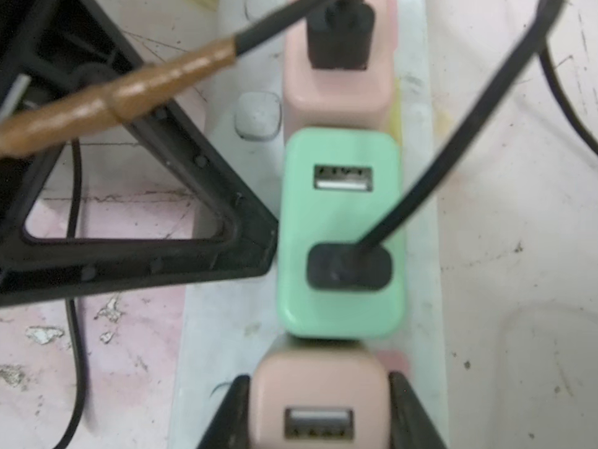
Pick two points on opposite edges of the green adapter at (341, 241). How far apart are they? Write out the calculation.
Physical span: about 4.2 cm
Endpoints: (341, 129), (341, 339)
Span in the image = 339 - 129 = 210 px
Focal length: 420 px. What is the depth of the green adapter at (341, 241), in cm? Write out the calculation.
Distance = focal length * physical span / span in the image = 420 * 4.2 / 210 = 8.4 cm
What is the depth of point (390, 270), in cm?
8.0
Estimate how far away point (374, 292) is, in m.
0.082
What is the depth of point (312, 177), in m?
0.092
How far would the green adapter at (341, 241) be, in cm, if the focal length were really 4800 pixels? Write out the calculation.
Distance = focal length * physical span / span in the image = 4800 * 4.2 / 210 = 96.0 cm
